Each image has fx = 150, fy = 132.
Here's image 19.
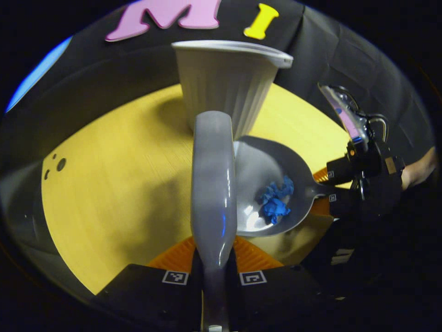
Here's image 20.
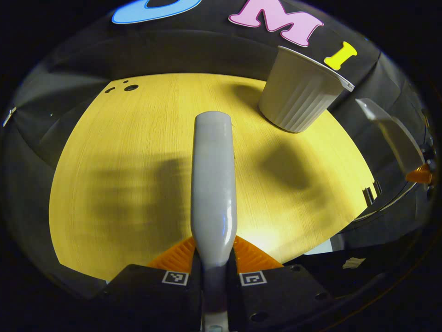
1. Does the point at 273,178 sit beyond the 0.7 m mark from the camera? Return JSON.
{"answer": false}
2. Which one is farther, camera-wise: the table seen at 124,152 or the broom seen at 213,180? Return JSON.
{"answer": "table"}
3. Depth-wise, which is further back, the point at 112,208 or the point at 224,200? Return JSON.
{"answer": "point at 112,208"}
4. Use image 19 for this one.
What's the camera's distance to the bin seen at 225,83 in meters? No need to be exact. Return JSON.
{"answer_m": 0.19}
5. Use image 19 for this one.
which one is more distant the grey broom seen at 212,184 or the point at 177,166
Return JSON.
{"answer": "point at 177,166"}
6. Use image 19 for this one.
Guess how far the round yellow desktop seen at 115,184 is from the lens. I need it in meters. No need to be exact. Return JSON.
{"answer_m": 0.27}
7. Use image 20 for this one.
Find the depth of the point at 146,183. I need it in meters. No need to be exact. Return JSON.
{"answer_m": 0.23}
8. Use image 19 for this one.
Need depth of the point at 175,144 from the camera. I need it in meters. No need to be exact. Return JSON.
{"answer_m": 0.34}
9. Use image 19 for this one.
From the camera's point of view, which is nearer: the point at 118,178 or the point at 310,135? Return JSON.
{"answer": "point at 118,178"}
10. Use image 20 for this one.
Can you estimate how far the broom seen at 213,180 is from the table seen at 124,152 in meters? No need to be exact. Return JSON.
{"answer_m": 0.24}
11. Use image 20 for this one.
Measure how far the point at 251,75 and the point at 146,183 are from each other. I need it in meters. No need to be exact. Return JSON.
{"answer_m": 0.69}
